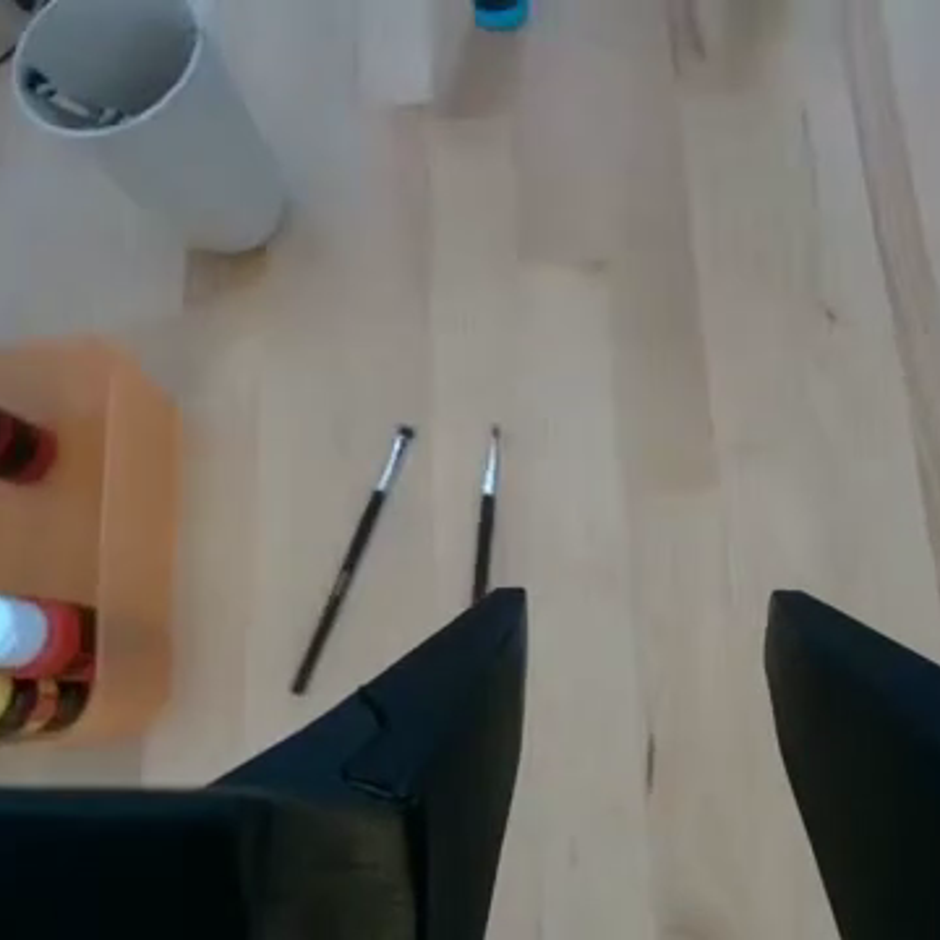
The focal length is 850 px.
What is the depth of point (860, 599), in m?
0.387
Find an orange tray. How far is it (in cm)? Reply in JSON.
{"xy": [116, 560], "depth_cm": 36.6}
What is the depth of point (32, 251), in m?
0.486
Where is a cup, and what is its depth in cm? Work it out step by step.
Pixel: (152, 118)
Edges: (109, 179), (213, 49)
Apparent span = √((213 − 109)² + (179 − 49)²) = 166 px
Physical span ≈ 7.5 cm
Distance = focal length × physical span ÷ apparent span = 850 × 7.5 ÷ 166 = 38.4 cm
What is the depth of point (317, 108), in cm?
49.4
